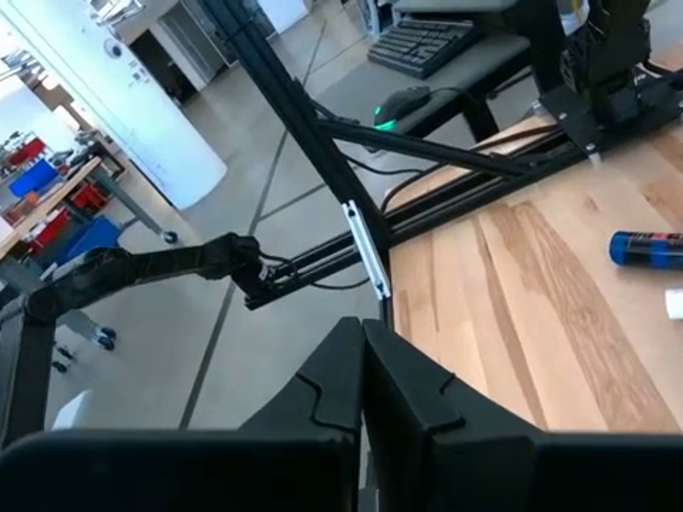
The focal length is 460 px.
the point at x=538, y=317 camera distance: 0.503 m
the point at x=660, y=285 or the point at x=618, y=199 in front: the point at x=660, y=285
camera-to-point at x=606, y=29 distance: 0.500 m
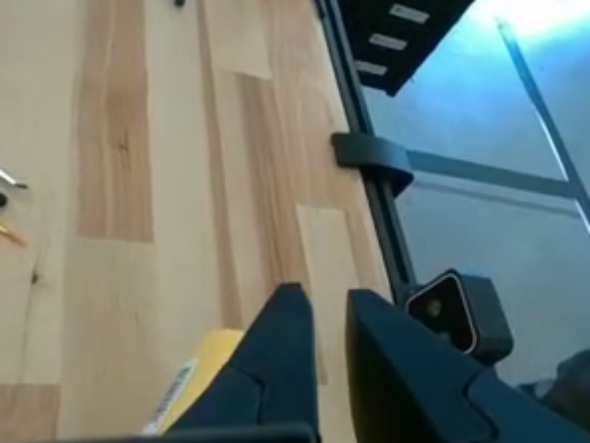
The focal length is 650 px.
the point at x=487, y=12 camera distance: 2.597 m
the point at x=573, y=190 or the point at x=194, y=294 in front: the point at x=194, y=294
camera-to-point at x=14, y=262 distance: 0.294 m
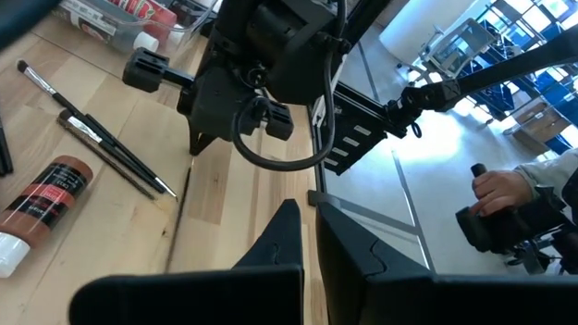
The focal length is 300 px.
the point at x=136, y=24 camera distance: 0.392 m
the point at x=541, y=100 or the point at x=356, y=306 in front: the point at x=356, y=306
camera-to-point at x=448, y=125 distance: 3.963 m
